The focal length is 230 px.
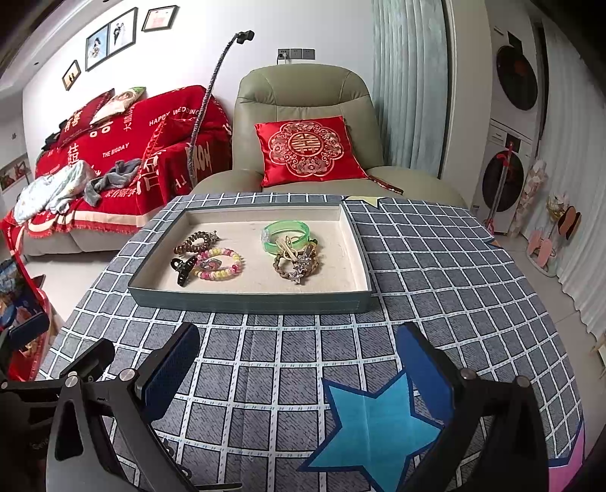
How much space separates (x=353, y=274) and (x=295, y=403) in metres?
0.178

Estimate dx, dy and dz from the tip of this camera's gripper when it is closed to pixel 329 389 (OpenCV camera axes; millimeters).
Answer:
(27, 79, 52)

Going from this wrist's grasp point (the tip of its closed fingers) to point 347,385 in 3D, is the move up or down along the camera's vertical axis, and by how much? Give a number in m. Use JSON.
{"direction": "down", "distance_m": 0.077}

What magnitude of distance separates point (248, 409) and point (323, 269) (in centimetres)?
19.5

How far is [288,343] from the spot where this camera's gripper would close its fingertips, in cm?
10.4

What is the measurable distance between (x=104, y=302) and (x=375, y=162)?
120.4 cm

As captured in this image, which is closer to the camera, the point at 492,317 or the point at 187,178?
the point at 492,317

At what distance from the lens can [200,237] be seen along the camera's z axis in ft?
1.129

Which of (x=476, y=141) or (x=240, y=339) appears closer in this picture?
(x=240, y=339)

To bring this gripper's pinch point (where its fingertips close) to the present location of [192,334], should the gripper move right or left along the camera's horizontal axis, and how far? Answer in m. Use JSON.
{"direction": "left", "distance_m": 0.047}

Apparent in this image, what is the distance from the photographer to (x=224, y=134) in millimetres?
1282

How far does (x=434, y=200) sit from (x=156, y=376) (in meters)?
0.812

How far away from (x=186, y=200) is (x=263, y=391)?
1.584 feet

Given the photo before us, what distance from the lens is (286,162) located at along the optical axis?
850 mm

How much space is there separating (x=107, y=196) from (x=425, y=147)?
5.198 feet

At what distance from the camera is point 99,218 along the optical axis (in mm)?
883

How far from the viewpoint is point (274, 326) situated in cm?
23.8

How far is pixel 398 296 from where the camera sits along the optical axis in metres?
0.266

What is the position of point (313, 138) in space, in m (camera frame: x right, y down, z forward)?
(0.067, -0.498, 0.877)

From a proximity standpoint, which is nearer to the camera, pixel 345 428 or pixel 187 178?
pixel 345 428

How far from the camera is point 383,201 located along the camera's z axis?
0.484m

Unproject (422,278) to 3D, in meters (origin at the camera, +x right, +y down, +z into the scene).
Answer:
(0.174, 0.028, 0.289)

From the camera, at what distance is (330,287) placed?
279mm

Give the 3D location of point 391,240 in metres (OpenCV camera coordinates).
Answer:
(0.156, -0.030, 0.363)

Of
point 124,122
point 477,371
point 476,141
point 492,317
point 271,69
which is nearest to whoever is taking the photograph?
point 477,371

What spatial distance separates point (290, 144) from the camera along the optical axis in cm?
86.8

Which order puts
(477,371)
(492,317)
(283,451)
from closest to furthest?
(283,451) < (477,371) < (492,317)
